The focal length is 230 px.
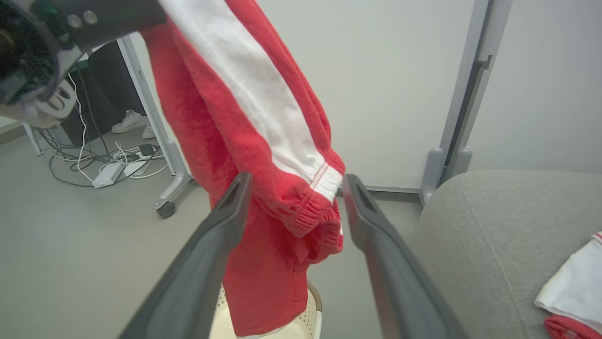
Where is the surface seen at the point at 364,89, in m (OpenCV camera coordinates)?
(0.189, -0.224, 0.645)

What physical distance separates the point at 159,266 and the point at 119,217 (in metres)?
0.372

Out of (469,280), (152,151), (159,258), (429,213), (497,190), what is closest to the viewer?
(469,280)

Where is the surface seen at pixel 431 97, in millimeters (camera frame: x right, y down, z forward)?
(367, -194, 618)

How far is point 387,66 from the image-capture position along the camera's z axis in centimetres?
60.0

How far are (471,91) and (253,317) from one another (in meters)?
0.714

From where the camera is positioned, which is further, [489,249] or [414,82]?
[414,82]

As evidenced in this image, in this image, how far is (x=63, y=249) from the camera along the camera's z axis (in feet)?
2.574

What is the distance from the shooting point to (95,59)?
4.888 ft

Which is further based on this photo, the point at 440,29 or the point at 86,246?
the point at 86,246

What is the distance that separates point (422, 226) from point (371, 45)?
45.7 centimetres

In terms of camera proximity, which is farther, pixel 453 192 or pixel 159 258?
pixel 159 258

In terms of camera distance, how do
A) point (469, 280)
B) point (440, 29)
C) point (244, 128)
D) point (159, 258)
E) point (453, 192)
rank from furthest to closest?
point (159, 258)
point (440, 29)
point (453, 192)
point (469, 280)
point (244, 128)

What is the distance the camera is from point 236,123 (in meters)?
0.110

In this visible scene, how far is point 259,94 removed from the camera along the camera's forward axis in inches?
4.50

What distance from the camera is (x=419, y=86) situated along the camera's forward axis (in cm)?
60.9

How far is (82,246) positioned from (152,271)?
348 mm

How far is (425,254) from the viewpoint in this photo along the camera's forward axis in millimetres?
426

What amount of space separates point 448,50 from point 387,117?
0.714 ft

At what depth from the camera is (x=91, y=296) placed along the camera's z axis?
628mm

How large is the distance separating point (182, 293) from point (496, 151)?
870 mm

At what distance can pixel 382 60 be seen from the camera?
1.950 feet

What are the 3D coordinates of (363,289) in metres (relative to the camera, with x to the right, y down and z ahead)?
(0.173, 0.317, 0.594)
